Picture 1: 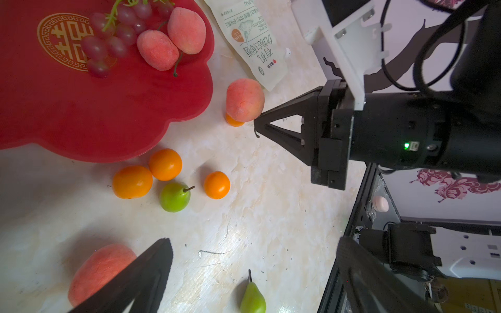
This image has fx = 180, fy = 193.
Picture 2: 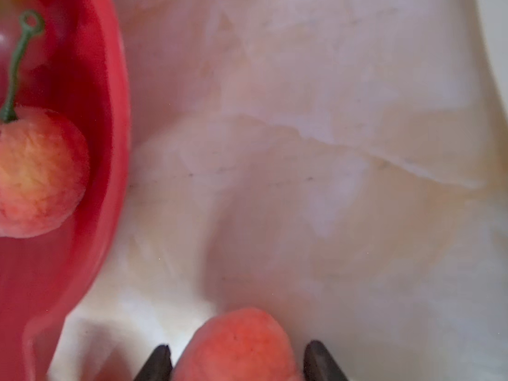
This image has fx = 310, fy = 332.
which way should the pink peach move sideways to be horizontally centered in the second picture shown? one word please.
right

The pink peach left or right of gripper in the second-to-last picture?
left

